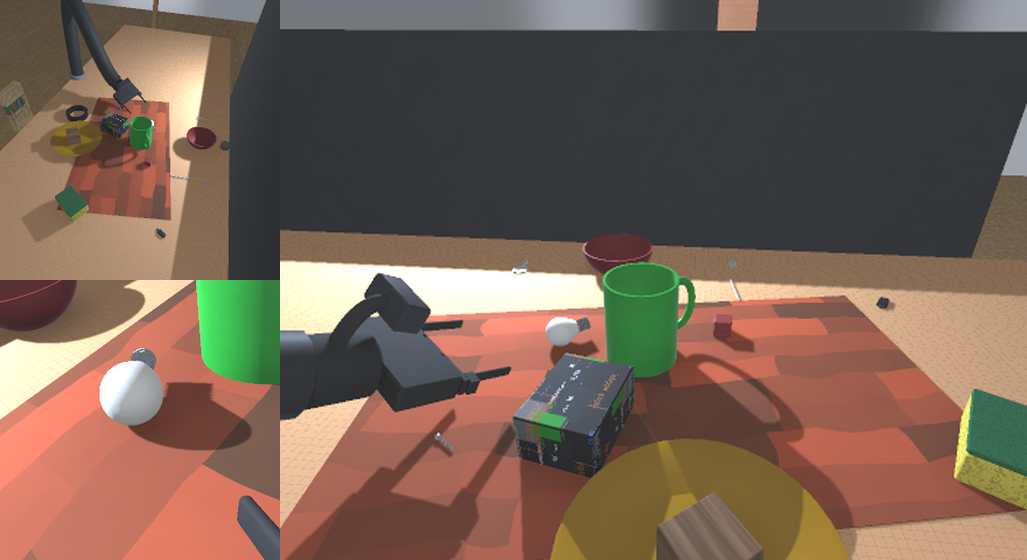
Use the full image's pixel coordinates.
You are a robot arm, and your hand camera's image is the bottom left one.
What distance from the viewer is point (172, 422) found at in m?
0.20

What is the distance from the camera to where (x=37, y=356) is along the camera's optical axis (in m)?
0.31

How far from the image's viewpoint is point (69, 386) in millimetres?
254

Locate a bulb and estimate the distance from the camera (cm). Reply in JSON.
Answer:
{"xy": [132, 389], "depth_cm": 18.2}

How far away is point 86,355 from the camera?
0.29 meters

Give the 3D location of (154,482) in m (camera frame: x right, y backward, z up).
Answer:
(0.007, -0.172, -0.030)

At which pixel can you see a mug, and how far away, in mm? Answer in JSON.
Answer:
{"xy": [276, 291], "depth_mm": 179}

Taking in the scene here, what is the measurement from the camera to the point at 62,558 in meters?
0.15

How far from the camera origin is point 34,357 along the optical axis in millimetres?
307

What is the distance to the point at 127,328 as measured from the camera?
312 mm

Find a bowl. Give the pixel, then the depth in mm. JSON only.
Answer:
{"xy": [30, 305], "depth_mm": 311}

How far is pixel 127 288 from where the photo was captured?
15.64 inches
